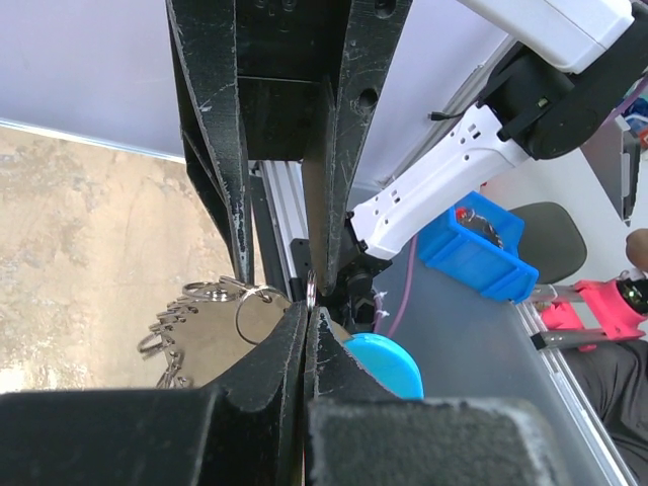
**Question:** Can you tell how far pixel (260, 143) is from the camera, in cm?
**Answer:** 19.6 cm

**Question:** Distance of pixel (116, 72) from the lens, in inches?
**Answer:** 21.3 in

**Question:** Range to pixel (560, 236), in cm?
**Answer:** 131.4 cm

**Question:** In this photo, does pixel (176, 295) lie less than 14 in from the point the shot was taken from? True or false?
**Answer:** false

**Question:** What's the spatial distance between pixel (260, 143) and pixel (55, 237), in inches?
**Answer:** 15.1 in

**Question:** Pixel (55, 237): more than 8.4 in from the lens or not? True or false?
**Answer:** true

